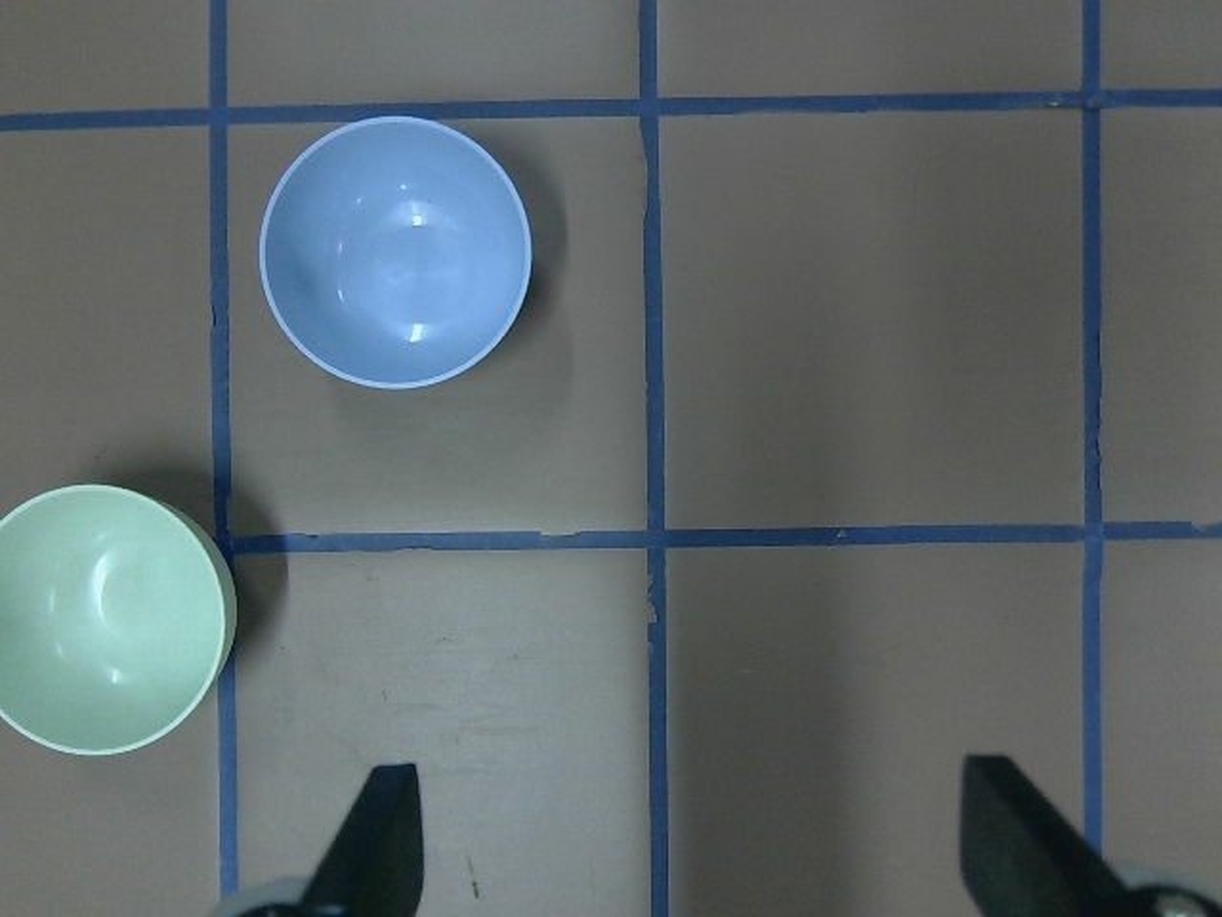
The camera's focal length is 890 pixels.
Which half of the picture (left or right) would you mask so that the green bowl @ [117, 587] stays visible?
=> Right
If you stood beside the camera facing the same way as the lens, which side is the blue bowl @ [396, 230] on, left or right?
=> Left
